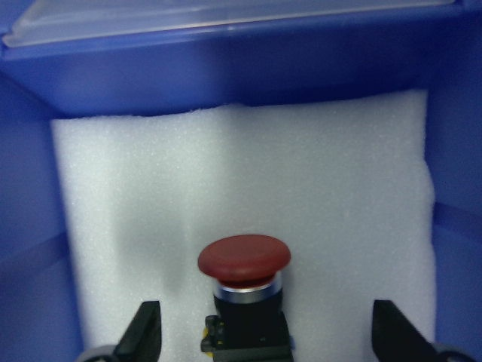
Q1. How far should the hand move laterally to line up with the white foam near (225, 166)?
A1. left by 0.8 inches

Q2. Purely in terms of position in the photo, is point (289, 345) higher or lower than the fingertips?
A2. lower

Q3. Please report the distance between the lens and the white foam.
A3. 6.4 inches

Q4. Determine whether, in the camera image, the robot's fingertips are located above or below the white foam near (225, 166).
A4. below

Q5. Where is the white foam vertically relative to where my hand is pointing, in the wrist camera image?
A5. up by 2.5 inches

